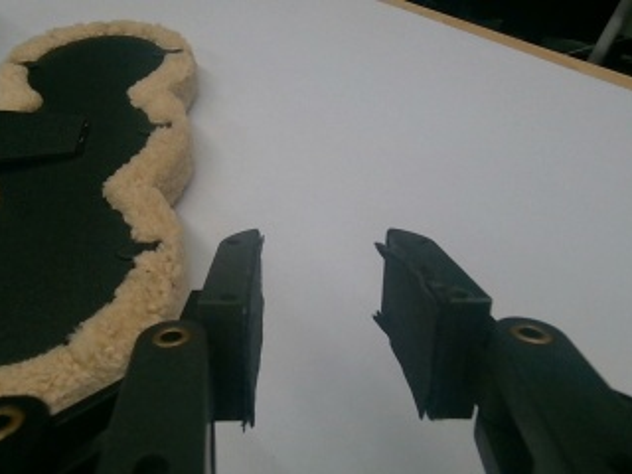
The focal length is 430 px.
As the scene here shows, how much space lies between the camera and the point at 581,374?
63mm

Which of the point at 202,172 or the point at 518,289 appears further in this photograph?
the point at 202,172

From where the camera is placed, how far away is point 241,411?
0.251 feet

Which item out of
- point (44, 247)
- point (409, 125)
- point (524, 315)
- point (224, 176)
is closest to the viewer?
point (44, 247)

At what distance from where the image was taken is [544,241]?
0.236m

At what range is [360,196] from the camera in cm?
24.9

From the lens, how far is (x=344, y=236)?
229 mm

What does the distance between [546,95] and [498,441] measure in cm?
33.2

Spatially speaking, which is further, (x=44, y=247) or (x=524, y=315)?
(x=524, y=315)

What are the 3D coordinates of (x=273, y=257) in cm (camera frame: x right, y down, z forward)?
(-2.2, 1.0, 21.6)

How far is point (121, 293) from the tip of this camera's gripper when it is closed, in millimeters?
91

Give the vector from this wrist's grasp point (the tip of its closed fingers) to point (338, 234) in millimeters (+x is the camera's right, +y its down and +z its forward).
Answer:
(11, -8, 116)

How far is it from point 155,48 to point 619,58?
1866 millimetres

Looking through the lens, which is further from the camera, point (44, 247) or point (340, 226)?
point (340, 226)

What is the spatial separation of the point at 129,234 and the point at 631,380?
0.725 ft

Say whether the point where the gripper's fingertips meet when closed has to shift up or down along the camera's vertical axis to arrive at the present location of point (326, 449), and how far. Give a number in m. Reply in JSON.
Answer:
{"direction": "down", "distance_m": 0.072}

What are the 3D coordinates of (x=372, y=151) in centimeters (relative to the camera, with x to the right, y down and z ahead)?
(3.5, -5.5, 27.6)

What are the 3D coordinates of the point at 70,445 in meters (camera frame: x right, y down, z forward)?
(-0.036, 0.030, 0.060)

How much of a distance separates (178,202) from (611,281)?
226 millimetres

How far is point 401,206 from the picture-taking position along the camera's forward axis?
9.69 inches

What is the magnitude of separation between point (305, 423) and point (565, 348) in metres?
0.119

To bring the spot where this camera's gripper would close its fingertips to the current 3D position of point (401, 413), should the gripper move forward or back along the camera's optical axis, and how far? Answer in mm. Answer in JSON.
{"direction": "forward", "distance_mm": 58}

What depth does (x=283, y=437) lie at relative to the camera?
16.1 cm

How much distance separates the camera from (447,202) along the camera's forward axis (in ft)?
0.821

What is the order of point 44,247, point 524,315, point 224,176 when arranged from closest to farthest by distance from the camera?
point 44,247
point 524,315
point 224,176

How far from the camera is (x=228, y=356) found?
0.243 feet

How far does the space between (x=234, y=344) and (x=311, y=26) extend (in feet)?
1.247
